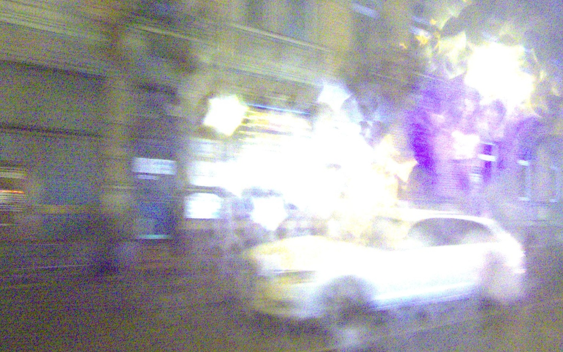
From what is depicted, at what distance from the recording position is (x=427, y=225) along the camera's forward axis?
18.9ft

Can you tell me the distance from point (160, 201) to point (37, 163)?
2.32 metres

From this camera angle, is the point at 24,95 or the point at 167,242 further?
the point at 167,242

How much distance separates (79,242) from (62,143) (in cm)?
186

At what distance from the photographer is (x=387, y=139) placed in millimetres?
11418

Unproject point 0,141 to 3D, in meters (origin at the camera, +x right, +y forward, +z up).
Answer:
(-5.05, 7.41, 0.57)

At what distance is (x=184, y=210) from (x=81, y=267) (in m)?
2.22

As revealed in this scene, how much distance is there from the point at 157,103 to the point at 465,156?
940cm

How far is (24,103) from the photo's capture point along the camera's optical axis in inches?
298

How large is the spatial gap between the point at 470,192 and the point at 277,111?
6.99 meters

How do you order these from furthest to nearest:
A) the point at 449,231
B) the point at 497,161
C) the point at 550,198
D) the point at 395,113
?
the point at 550,198
the point at 497,161
the point at 395,113
the point at 449,231

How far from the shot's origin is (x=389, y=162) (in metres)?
11.4

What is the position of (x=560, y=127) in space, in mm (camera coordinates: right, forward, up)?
(10305, 14097, 1743)

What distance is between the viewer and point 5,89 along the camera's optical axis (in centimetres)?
748

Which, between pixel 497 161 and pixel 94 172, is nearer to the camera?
pixel 94 172

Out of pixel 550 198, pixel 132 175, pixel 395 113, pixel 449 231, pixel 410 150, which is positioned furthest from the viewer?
pixel 550 198

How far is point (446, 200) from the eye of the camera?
12.5m

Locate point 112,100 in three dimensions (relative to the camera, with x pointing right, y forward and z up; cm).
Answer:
(-333, 808, 142)

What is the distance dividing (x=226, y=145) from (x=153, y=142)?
61.5 inches

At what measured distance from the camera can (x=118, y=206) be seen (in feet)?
25.9

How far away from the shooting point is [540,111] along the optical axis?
13674 millimetres

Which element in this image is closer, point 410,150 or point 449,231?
point 449,231

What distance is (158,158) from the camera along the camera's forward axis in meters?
8.72
